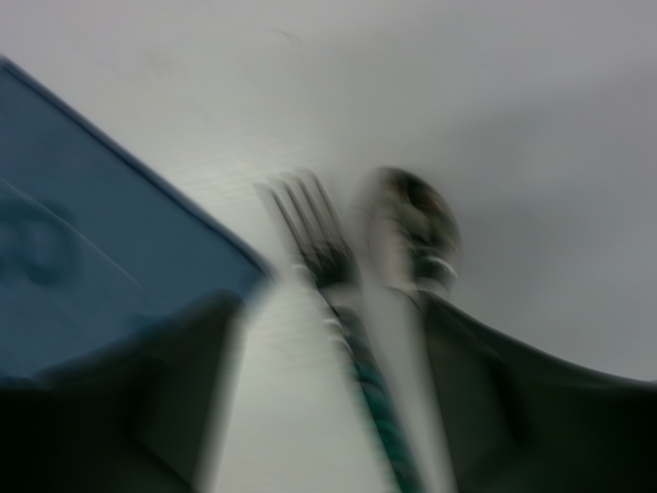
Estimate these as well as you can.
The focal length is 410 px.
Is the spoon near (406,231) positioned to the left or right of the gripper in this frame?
right
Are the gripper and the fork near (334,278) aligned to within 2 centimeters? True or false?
false
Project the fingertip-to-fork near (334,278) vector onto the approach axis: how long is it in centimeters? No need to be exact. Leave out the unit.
3
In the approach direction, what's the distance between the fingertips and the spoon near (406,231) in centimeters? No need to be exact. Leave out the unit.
3
